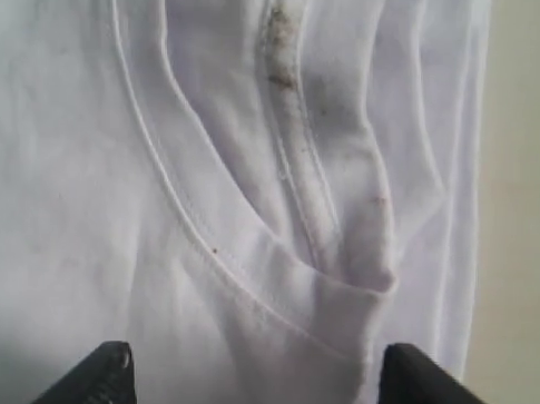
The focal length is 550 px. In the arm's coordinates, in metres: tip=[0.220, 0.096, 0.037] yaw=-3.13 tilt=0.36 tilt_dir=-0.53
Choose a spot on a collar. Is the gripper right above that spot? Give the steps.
Collar: at (237, 278)
Spot straight below the gripper: (293, 319)
Error right in the picture ≈ -0.017 m
Error up in the picture ≈ 0.010 m
Picture right, in the arm's axes = (cos(yaw), sin(yaw)) = (cos(-3.13), sin(-3.13)) = (-1.000, -0.012)
Picture up, in the arm's axes = (-sin(yaw), cos(yaw)) = (0.012, -1.000)
Move = error right × picture right + error up × picture up = -0.017 × (-1.000, -0.012) + 0.010 × (0.012, -1.000) = (0.017, -0.010) m
Target = tip + move = (0.220, 0.096) + (0.017, -0.010) = (0.237, 0.086) m
Distance to move = √(0.017² + (-0.010)²) = 0.01972 m
Lined up (within 0.02 m)? 0.01972 < 0.02, so yes
